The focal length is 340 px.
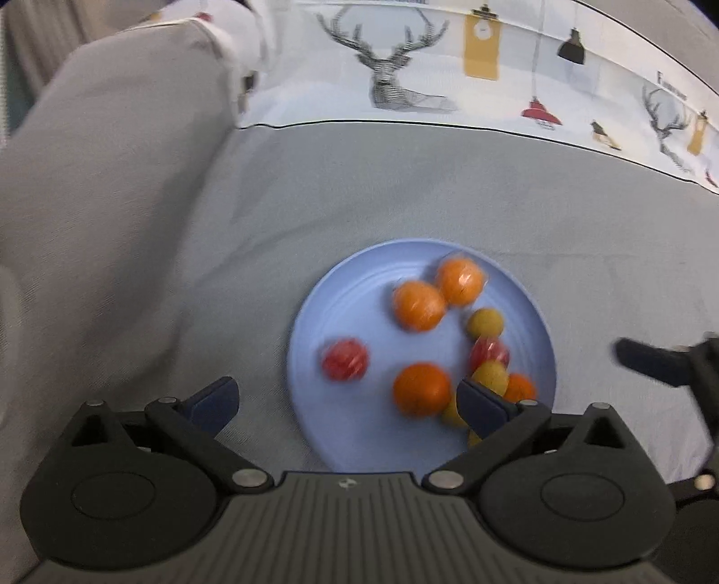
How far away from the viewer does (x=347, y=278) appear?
0.832 feet

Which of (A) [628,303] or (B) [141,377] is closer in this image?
(B) [141,377]

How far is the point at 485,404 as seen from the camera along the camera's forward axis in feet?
0.361

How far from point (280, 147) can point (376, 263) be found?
0.207 m

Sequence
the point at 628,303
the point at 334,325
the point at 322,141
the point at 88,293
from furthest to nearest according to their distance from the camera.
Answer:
the point at 322,141 → the point at 628,303 → the point at 334,325 → the point at 88,293

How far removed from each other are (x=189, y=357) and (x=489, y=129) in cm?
44.8

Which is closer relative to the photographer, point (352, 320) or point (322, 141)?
point (352, 320)

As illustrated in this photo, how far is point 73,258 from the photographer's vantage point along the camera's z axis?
0.420ft

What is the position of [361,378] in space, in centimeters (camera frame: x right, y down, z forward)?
(0.8, 5.5, 23.0)

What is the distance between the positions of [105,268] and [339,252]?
0.605 ft

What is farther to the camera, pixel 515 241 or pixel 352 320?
pixel 515 241

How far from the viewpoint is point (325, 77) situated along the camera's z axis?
1.349 feet

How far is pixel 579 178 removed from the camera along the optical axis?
0.354 metres

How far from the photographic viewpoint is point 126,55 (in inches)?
7.39

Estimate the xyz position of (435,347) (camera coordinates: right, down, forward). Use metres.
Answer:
(0.064, 0.036, 0.243)

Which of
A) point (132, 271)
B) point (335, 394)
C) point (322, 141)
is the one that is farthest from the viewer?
point (322, 141)

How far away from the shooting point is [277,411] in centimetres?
21.7

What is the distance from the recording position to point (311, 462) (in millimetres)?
203

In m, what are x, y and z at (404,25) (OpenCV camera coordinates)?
(0.080, -0.403, 0.364)

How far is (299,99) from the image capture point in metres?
0.407

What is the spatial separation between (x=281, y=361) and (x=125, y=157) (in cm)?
18.1

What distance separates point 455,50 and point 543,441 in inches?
20.91

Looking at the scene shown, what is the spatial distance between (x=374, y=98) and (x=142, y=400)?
45.1cm
